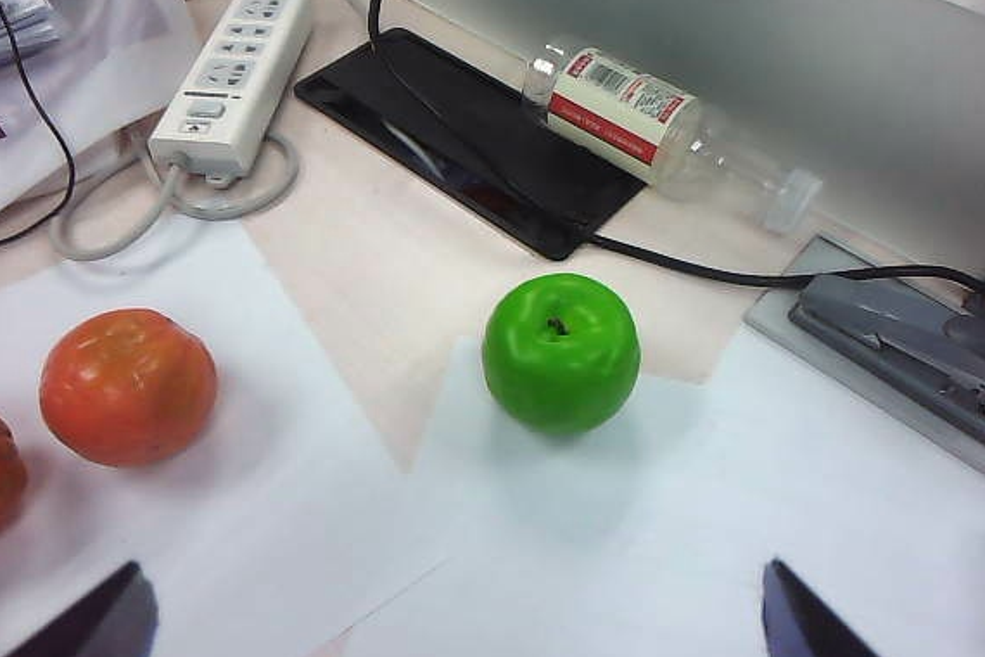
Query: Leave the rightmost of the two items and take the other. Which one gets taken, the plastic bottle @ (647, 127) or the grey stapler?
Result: the plastic bottle
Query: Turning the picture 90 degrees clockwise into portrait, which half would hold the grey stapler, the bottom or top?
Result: bottom
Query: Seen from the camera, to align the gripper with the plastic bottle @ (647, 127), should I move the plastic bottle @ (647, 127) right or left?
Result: left
